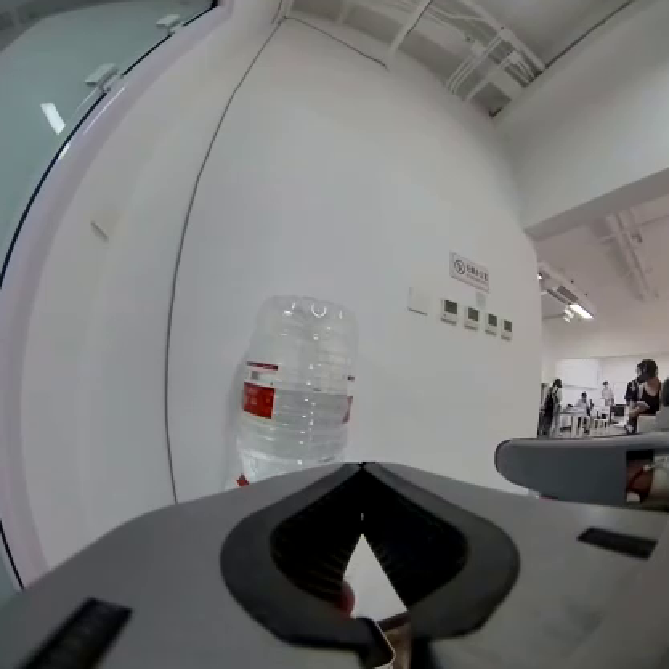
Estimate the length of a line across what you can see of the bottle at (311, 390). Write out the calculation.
Actual size ~ 23.4 cm
Opposite edges: (241, 385), (352, 394)
Apparent size = sqrt((352 - 241)**2 + (394 - 385)**2) = 111 px
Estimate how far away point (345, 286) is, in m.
0.779
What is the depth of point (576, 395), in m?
5.110
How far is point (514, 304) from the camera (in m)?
1.196
